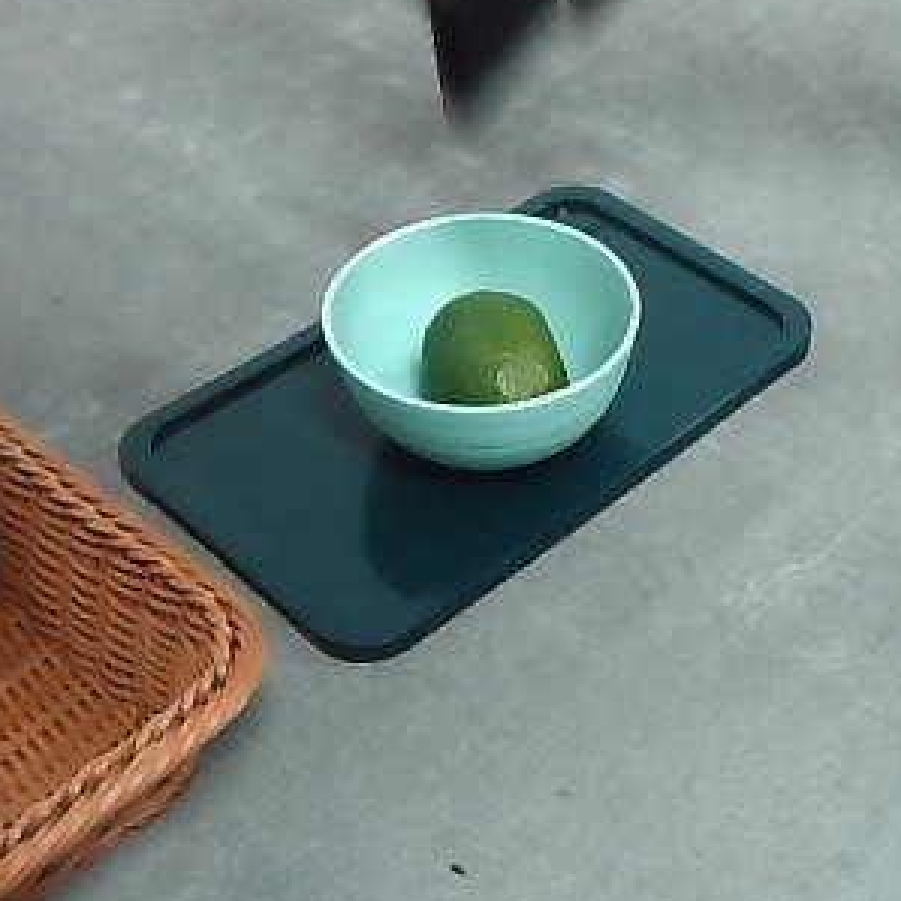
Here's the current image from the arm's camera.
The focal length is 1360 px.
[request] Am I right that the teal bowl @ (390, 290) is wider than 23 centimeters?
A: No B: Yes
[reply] A
